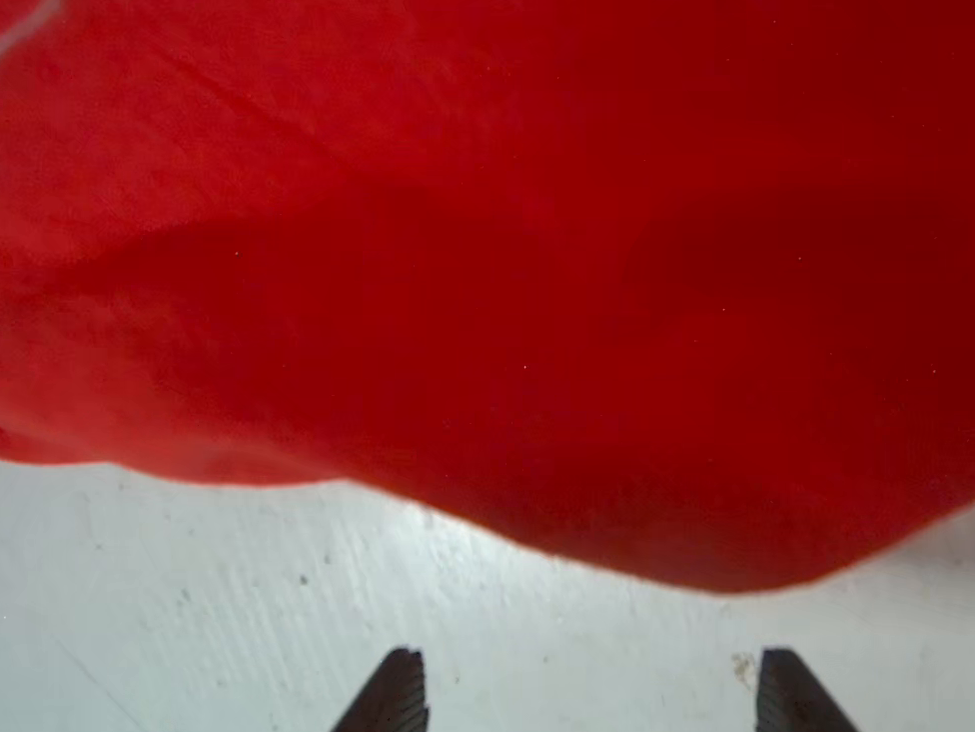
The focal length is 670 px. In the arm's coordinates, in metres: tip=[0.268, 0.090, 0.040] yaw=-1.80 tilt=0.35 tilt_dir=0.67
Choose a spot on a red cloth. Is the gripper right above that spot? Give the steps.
Red cloth: at (541, 4)
Going straight down, the gripper lands at: (623, 561)
Gap right in the image ≈ -0.011 m
Gap up in the image ≈ 0.087 m
Image right, in the arm's axes = (cos(yaw), sin(yaw)) = (cos(-1.80), sin(-1.80)) = (-0.227, -0.974)
Image up, in the arm's axes = (-sin(yaw), cos(yaw)) = (0.974, -0.227)
Move = gap right × image right + gap up × image up = -0.011 × (-0.227, -0.974) + 0.087 × (0.974, -0.227) = (0.087, -0.009) m
New position = tip + move = (0.268, 0.090) + (0.087, -0.009) = (0.355, 0.081) m
Length of the move = √(0.087² + (-0.009)²) = 0.087 m
Lined up (within 0.02 m)? 0.087 ≥ 0.02, so no
